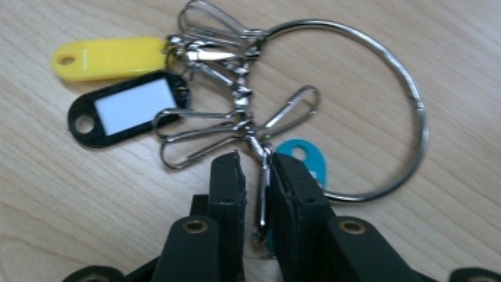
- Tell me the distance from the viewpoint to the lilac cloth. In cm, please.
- No lilac cloth in view, so I can't say.
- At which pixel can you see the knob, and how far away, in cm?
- I don't see a knob.
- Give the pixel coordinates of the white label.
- (127, 110)
